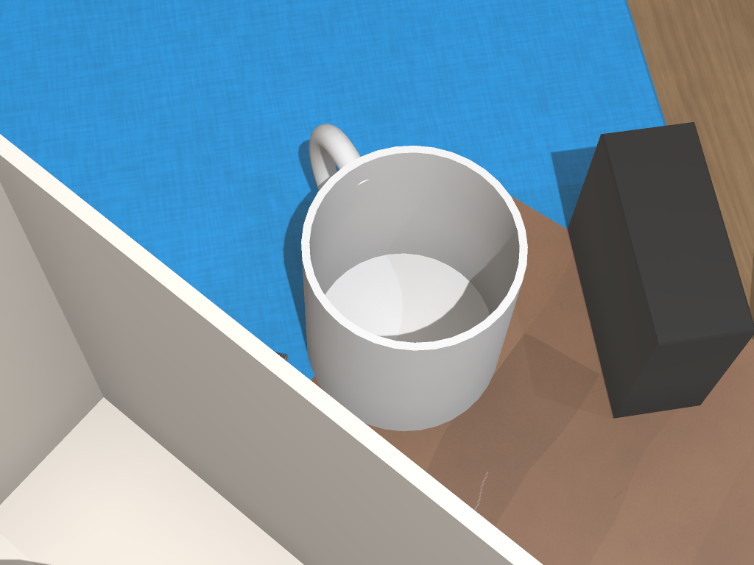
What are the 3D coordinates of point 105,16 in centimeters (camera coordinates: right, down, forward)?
(-12.9, -12.7, 65.1)

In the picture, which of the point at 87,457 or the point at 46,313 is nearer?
the point at 46,313

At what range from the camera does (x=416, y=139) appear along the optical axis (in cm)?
62.9

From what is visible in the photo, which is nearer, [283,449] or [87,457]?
[283,449]

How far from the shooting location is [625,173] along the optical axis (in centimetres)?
52.6

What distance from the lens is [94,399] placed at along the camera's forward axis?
0.565 metres

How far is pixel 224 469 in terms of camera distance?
50.4 cm

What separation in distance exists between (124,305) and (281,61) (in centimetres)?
26.2

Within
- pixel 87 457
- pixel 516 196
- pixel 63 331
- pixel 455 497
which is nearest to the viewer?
pixel 455 497

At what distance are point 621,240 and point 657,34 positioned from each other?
4.226 feet

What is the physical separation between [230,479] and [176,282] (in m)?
0.172

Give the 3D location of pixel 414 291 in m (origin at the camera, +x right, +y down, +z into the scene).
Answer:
(0.016, 0.004, 0.593)

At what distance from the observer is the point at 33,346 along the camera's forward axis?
19.06 inches

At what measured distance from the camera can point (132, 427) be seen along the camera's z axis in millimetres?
566

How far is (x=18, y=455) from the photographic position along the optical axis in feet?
1.753

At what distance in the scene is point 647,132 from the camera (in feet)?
1.750

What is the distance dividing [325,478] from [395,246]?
208mm
